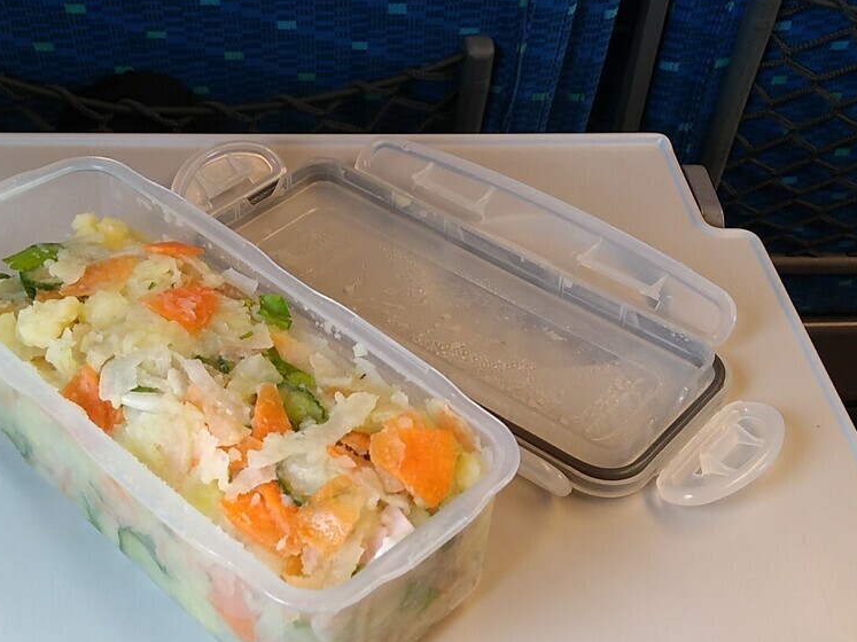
Input: Please report how much more distance separates the camera from the clear plastic lid @ (497,296) than from the plastic food container @ (153,510).
[1] 12.7 cm
[2] 7.4 cm
Output: 1
Input: Less than 40 cm from the camera: is that where the black netting @ (193,116) is?
[1] No
[2] Yes
Output: 1
Input: The clear plastic lid @ (497,296) and the plastic food container @ (153,510): distance?
[1] 9.4 cm
[2] 67.4 cm
[3] 34.9 cm
[4] 18.1 cm
Output: 4
Input: If you measured from the camera, would the container rim or pixel (184,227) be closer?
[1] the container rim
[2] pixel (184,227)
Output: 1
Input: Report the depth value at pixel (254,537).
[1] 79.2 cm
[2] 37.4 cm
Output: 2
Input: camera to pixel (766,414) distance pls
[1] 45.6 cm
[2] 82.1 cm
Output: 1
